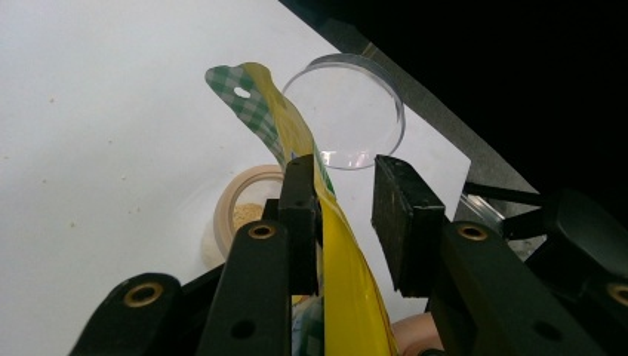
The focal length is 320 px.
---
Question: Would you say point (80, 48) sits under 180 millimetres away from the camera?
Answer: No.

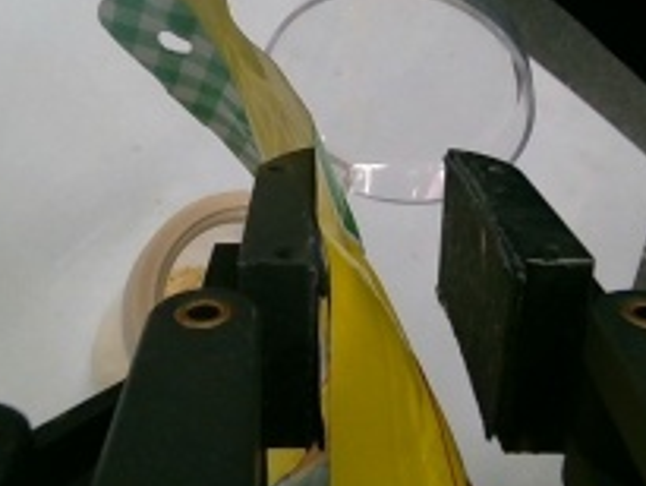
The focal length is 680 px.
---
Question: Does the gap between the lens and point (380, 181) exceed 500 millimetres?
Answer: No.

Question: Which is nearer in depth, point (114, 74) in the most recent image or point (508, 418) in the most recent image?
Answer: Point (508, 418) in the most recent image.

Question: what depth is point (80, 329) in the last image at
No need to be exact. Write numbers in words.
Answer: Two hundred eighty millimetres.

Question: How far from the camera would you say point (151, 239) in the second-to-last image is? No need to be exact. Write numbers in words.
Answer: Two hundred sixty-three millimetres.

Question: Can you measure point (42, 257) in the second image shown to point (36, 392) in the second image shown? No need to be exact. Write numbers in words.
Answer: Fifty-five millimetres.

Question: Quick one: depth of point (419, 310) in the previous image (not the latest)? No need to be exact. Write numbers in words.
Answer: Three hundred forty-one millimetres.

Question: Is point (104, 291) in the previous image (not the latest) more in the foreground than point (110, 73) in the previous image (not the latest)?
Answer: Yes.

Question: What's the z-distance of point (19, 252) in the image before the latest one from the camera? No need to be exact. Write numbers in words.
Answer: Two hundred twenty-six millimetres.

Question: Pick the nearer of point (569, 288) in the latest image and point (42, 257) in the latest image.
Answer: Point (569, 288) in the latest image.

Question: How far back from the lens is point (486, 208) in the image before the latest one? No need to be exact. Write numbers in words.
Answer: One thousand four hundred thirty-five millimetres.

